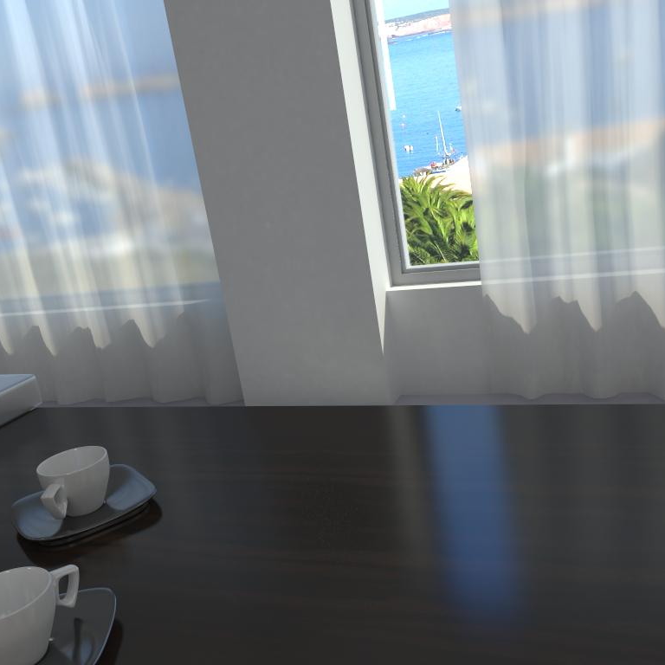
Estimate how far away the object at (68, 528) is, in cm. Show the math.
Endpoints: (15, 529), (151, 481)
Actual size ≈ 16.6 cm
Apparent size = √((151 − 15)² + (529 − 481)²) = 144 px
Focal length ≈ 770 px
Depth = focal length × actual size / apparent size = 770 × 16.6 / 144 = 88.8 cm
